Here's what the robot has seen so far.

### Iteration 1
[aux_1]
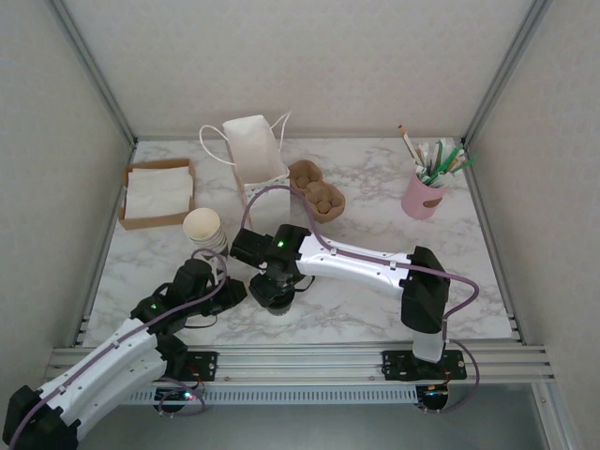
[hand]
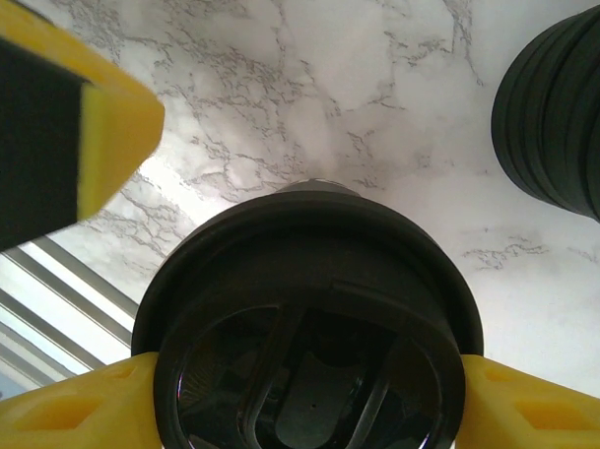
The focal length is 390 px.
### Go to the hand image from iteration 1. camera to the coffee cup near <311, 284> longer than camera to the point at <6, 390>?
no

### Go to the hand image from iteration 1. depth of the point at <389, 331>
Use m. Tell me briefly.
0.081 m.


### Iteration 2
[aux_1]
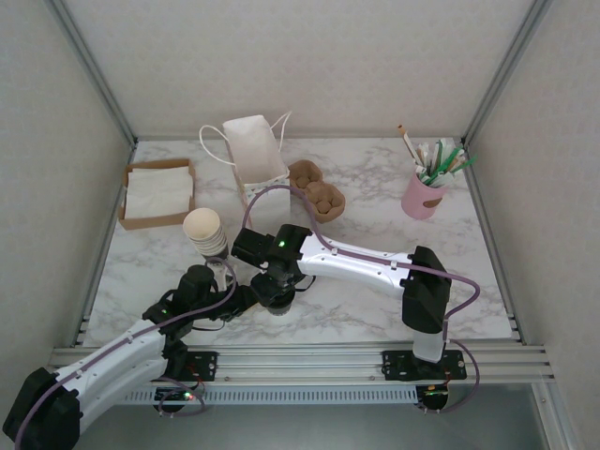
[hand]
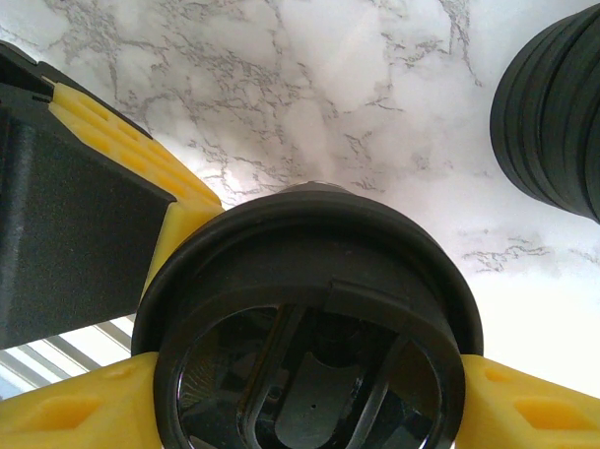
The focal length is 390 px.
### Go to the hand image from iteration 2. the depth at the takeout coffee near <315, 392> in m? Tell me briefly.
I'd say 0.086 m.

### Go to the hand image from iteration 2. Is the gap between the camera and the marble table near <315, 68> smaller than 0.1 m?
no


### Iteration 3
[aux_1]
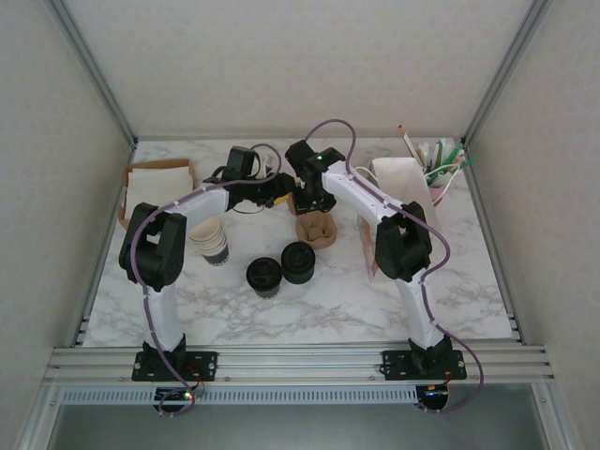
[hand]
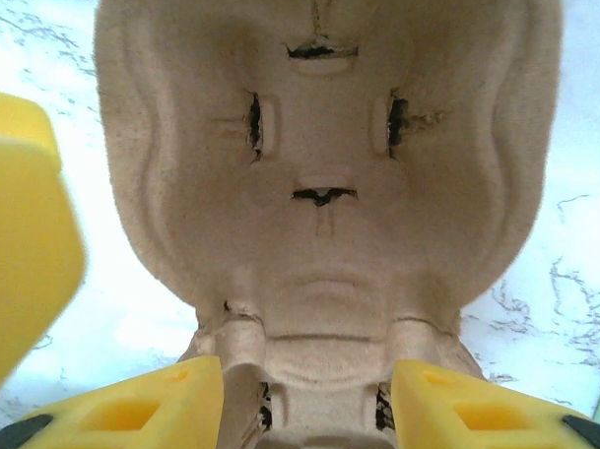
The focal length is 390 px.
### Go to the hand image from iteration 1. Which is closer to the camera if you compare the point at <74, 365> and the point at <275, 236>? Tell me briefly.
Looks like the point at <275, 236>.

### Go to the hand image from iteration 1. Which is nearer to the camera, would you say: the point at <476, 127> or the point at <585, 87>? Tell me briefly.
The point at <585, 87> is in front.

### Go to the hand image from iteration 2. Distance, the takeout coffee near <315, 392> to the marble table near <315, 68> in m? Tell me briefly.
About 0.149 m, straight-line.

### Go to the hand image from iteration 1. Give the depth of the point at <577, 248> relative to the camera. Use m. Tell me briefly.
It's roughly 0.201 m from the lens.

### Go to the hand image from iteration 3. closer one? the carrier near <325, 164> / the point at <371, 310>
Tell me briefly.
The nearer one is the point at <371, 310>.

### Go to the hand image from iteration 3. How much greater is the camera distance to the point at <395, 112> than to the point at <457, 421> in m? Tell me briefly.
Something like 0.066 m.

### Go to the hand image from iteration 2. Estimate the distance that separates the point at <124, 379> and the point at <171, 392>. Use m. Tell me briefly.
They're about 0.010 m apart.

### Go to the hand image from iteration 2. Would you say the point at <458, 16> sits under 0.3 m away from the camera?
yes

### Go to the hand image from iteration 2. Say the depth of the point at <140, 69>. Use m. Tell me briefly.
0.189 m or so.

